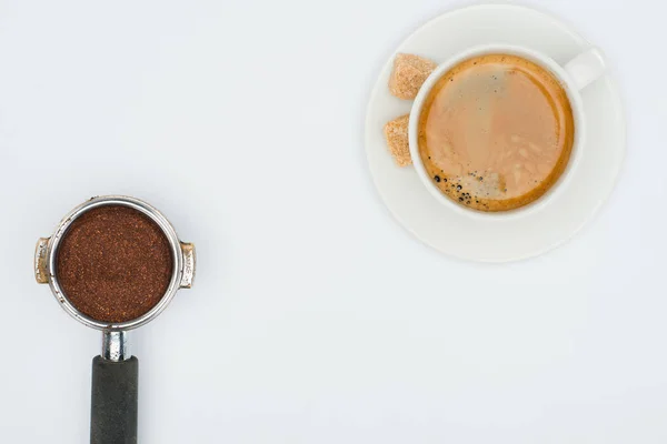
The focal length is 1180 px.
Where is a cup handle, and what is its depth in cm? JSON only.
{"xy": [586, 68], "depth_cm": 54.4}
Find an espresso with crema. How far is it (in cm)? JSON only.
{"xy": [496, 132], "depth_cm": 56.0}
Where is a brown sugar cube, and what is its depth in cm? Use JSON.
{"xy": [398, 140], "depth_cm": 57.1}
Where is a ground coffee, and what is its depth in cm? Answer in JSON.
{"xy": [113, 263], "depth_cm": 59.2}
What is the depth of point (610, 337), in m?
0.619
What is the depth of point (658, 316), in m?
0.616
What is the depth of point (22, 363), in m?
0.628
